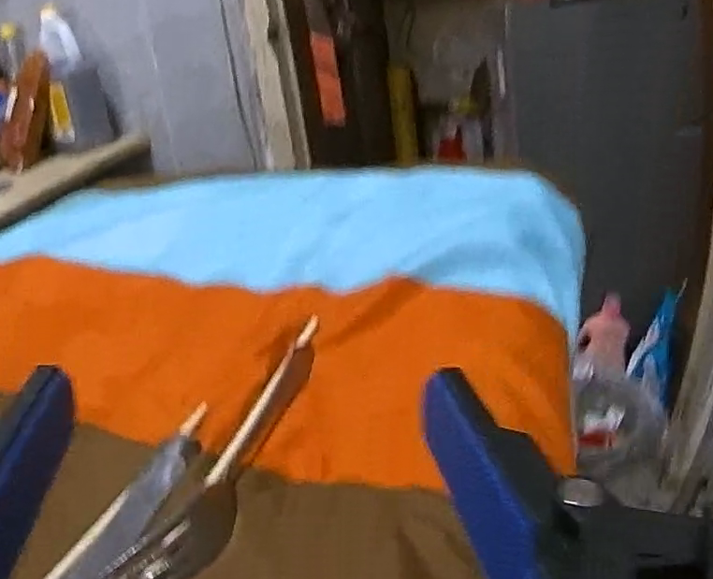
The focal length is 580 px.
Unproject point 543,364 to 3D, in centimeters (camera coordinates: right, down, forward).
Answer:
(9.9, 4.0, 29.0)

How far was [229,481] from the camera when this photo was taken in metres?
0.228

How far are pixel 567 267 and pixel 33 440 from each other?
35.7cm

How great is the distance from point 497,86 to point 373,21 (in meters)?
0.439

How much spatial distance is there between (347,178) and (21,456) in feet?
1.359

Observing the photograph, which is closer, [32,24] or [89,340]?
[89,340]

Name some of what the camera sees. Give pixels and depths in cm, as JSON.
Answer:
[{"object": "fork", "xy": [168, 557], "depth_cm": 18.9}, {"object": "steel knife", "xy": [91, 568], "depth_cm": 18.1}, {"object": "grey cabinet", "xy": [603, 84], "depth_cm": 101.5}]

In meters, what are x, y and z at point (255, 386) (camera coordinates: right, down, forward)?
(-0.049, 0.049, 0.285)

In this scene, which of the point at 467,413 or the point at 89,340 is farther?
the point at 89,340

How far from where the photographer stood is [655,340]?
3.529 ft

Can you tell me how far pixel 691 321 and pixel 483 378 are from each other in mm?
856

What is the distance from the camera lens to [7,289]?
393mm

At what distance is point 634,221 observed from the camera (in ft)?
3.732

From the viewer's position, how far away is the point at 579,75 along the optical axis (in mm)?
1016

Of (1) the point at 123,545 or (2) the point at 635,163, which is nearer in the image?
(1) the point at 123,545

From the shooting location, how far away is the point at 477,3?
1.778m

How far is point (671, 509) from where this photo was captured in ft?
3.092

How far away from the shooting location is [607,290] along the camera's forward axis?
1.223 meters
